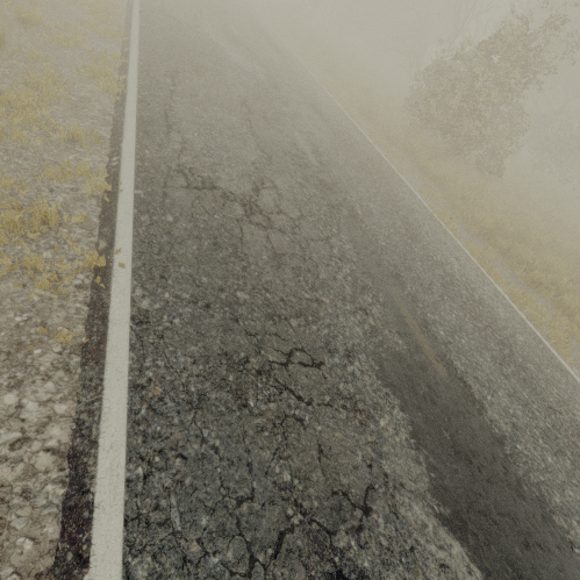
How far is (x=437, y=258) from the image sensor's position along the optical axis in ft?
23.7

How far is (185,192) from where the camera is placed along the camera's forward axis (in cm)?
495

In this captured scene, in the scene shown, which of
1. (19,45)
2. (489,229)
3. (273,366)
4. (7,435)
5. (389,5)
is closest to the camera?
(7,435)

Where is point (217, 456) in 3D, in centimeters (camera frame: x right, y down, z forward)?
(-53, 121, 275)

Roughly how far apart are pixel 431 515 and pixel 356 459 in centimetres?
74

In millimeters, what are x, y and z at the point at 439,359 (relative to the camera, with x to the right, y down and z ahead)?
(1887, 867, 4778)

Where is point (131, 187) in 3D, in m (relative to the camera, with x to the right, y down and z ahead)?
(-1.98, -1.29, 4.57)

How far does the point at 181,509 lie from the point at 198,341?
1350mm

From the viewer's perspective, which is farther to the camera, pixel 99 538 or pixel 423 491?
pixel 423 491

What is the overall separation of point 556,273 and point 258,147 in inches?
327

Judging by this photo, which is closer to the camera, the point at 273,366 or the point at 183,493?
the point at 183,493

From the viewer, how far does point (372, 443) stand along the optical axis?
11.2 ft

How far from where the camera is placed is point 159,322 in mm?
3352

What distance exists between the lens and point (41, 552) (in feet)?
6.87

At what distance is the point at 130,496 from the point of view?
2366 millimetres

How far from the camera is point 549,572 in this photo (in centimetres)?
330

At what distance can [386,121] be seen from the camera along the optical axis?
16.6 metres

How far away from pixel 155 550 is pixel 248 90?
32.3 ft

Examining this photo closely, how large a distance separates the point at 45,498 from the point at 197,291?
205cm

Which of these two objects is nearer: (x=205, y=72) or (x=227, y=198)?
(x=227, y=198)

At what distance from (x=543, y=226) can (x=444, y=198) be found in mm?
4576

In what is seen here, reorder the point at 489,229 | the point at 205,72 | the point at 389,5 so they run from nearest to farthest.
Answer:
1. the point at 205,72
2. the point at 489,229
3. the point at 389,5

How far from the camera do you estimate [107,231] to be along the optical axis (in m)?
3.93
